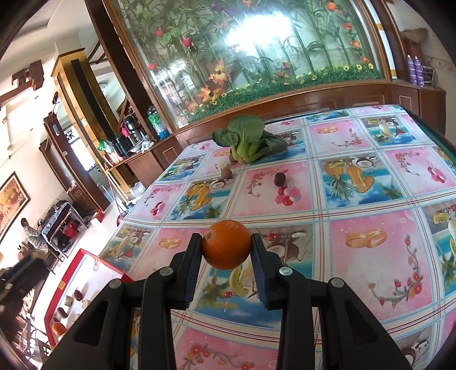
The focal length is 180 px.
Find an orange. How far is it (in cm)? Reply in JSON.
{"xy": [227, 244], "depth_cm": 10.2}
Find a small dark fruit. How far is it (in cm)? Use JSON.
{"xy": [279, 179], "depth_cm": 26.2}
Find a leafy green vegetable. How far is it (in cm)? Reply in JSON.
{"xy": [247, 139], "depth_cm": 33.9}
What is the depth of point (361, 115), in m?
0.309
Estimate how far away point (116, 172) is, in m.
1.738
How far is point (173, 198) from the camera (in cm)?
38.7
